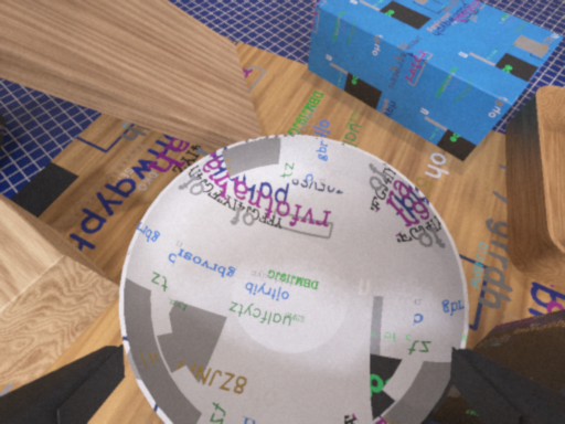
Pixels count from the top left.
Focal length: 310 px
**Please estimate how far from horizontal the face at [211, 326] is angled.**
32°.

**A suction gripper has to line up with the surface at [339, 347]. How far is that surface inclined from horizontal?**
28°.

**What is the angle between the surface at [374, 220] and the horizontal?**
42°.

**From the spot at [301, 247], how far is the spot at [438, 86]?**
128mm.

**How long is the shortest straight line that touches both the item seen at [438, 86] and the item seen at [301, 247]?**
74mm.

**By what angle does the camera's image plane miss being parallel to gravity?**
62°.

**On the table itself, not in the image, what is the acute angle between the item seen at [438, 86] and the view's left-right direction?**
42°.

